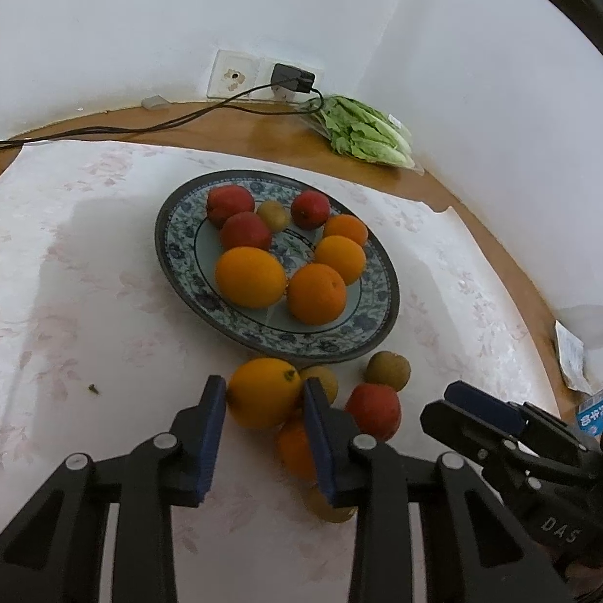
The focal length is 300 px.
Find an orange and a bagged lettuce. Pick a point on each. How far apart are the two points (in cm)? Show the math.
Orange: pixel (250, 277), depth: about 14.9 cm
Bagged lettuce: pixel (358, 131), depth: about 38.9 cm
Gap across the image: about 30.6 cm
Depth gap = 38.9 - 14.9 = 24.0 cm
Straight-line distance = sqrt(gap across the image^2 + depth gap^2) = sqrt(30.6^2 + 24.0^2) = 38.9 cm
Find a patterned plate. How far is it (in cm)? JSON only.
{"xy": [188, 244], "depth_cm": 18.1}
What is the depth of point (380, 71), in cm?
48.9
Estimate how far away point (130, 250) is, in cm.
17.4
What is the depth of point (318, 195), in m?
0.216
